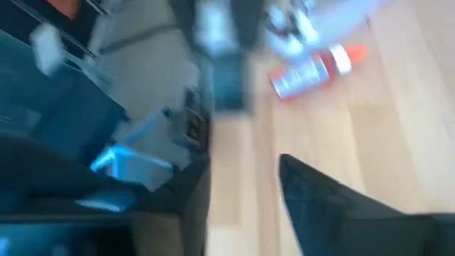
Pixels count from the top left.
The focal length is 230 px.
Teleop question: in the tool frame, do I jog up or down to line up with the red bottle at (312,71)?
Up.
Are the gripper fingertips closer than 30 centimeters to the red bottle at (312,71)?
Yes.
